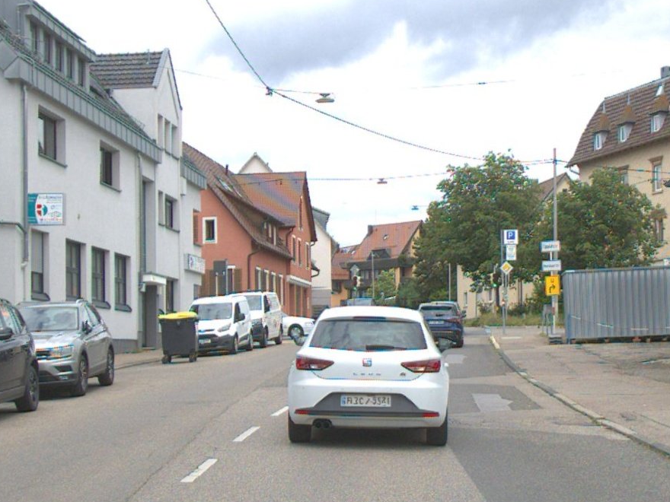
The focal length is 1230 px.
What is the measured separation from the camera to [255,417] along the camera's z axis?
53.6ft

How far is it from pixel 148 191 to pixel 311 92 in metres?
11.7

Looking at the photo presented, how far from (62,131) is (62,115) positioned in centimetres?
71

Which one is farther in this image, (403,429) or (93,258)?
(93,258)

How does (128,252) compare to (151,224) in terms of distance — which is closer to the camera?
(128,252)

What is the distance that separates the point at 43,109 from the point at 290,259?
3995 cm

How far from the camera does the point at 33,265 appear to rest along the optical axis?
3293cm

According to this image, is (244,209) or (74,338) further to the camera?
(244,209)

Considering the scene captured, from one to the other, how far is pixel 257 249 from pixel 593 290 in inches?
1179

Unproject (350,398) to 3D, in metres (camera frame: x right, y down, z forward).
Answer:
(0.16, 1.42, 12.40)

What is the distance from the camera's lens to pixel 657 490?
404 inches

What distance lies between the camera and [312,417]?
40.6 feet

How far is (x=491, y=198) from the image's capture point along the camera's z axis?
256ft

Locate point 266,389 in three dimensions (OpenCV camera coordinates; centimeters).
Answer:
(-121, 233, 2170)

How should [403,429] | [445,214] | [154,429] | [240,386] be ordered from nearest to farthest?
[403,429]
[154,429]
[240,386]
[445,214]

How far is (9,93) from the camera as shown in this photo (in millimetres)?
32241

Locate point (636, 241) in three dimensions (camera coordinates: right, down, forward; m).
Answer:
(17.00, -0.51, 68.95)

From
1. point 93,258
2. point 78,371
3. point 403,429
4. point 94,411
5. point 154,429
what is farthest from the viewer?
point 93,258

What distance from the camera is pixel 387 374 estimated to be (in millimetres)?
12314

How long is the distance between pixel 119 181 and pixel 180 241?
25.4ft

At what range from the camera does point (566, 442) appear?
13.6 meters

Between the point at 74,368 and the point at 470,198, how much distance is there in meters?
60.0

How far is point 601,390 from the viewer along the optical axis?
67.5 feet
